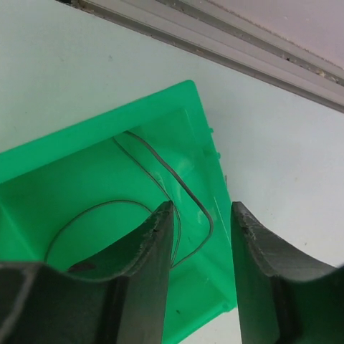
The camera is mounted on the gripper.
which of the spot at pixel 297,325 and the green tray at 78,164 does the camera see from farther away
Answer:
green tray at 78,164
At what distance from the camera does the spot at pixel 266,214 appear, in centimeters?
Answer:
29
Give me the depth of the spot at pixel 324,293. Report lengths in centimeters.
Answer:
4
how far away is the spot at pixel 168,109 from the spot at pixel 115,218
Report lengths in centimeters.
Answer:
11
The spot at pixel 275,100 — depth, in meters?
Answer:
0.27
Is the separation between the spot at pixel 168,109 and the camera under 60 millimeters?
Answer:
No
